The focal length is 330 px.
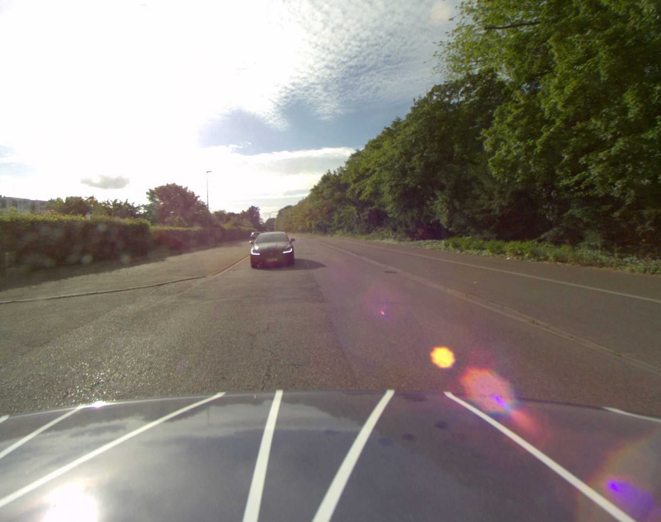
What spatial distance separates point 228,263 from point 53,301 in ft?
32.3

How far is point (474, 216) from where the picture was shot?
17714 mm

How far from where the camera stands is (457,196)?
18926 mm

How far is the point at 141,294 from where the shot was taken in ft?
27.7

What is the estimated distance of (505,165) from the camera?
37.7ft

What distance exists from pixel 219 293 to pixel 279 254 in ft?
16.2

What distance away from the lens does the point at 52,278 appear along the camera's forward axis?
10359 mm

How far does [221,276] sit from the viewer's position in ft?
41.4

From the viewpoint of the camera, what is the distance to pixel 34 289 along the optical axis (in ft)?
28.0

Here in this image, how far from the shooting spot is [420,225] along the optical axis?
24495 mm

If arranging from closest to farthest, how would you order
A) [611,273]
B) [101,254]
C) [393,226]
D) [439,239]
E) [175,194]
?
[611,273] < [101,254] < [439,239] < [393,226] < [175,194]

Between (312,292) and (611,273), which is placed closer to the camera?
(312,292)

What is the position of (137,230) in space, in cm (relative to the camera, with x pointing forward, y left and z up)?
(1901, 1226, 186)

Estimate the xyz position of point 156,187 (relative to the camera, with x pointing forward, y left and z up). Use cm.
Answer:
(4737, 2759, 1137)

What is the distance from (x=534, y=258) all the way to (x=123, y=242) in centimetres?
1942

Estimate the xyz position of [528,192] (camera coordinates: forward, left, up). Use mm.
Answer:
(14094, -7599, 2756)

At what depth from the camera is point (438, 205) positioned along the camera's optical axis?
2255 centimetres

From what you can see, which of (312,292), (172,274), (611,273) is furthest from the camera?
(172,274)

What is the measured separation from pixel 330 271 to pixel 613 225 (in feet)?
29.1

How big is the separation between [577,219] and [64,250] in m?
19.2

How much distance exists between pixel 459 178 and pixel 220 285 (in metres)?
15.1

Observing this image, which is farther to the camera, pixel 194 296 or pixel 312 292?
pixel 312 292

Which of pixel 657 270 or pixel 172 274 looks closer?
pixel 657 270
